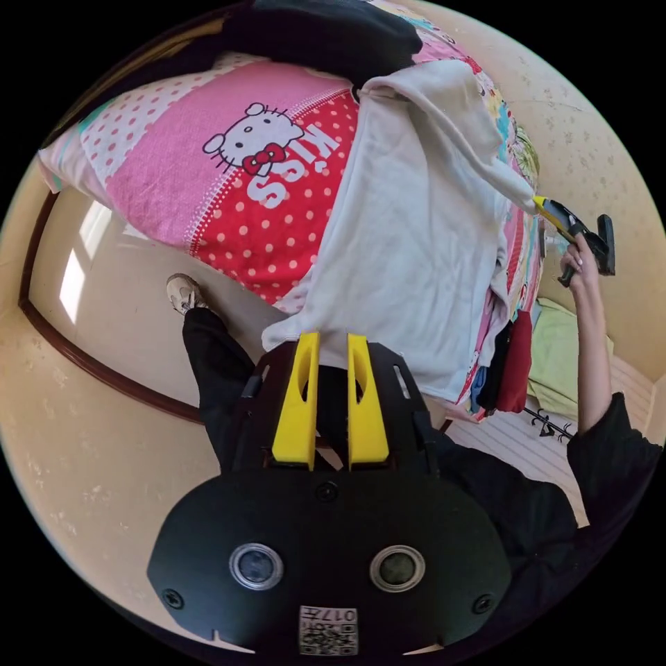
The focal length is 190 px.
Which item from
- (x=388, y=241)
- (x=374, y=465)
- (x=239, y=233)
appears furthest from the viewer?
(x=388, y=241)

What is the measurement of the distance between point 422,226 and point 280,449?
272 millimetres

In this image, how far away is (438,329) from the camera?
0.301 m

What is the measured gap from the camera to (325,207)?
15.9 centimetres

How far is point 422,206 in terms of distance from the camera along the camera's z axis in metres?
0.202

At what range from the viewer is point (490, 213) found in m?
0.302

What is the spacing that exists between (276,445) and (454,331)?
1.243ft

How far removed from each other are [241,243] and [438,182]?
284 millimetres

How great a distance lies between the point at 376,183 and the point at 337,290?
12.6cm

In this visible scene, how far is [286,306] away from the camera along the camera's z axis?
8.41 inches

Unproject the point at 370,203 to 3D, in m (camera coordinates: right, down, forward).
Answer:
(0.034, -0.139, 0.170)

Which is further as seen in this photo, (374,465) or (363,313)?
(363,313)

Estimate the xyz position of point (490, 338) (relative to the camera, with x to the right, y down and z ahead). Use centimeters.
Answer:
(46.6, -0.5, 48.2)

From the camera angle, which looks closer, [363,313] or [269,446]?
[269,446]

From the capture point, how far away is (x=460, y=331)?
36.0cm

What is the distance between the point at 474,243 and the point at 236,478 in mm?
468

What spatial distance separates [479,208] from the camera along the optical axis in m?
0.286

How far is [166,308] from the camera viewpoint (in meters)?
0.563

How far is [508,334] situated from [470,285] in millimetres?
415

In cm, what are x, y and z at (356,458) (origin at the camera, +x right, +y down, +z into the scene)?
(0.7, 4.2, 6.1)

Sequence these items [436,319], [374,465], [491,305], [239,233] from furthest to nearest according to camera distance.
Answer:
[491,305], [436,319], [239,233], [374,465]

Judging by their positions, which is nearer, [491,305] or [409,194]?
[409,194]

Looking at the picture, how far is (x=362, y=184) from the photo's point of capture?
0.157 meters
